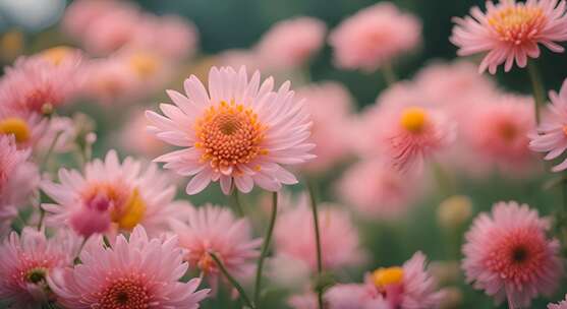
Input: What's the spatial distance between the chrysanthemum bloom seen at (234,132) and the surface at (152,197)?
Output: roughly 43 mm
Input: What's the spatial distance between the thin stem seen at (536,87) and the yellow pollen disc seen at (229,135)?
Output: roughly 108 mm
Input: What's the spatial distance between the surface at (239,126) and the surface at (41,70)?
Output: roughly 88 mm
Input: How far does the camera sit from the chrysanthemum bloom seen at (234,132)?
Output: roughly 316 mm
Input: Estimate the distance between the camera and the yellow pollen disc seen at (229,135).
Output: roughly 314 mm
Input: So how far away from us is the thin stem seen at (536,87) in this picture?
Output: roughly 327 mm
Input: distance from camera to the surface at (152,197)?
Output: roughly 335 mm
Input: Work out how far the surface at (252,108) is from the camera's viewpoint.
Output: roughly 319 mm
